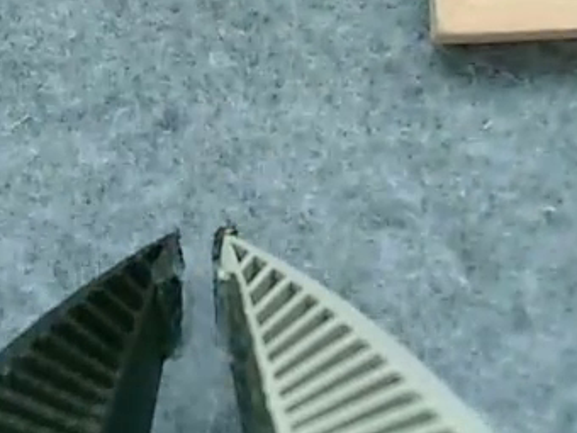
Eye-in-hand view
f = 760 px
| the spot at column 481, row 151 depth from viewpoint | 13.0 centimetres |
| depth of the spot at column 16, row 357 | 9.7 centimetres |
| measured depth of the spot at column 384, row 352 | 10.0 centimetres |
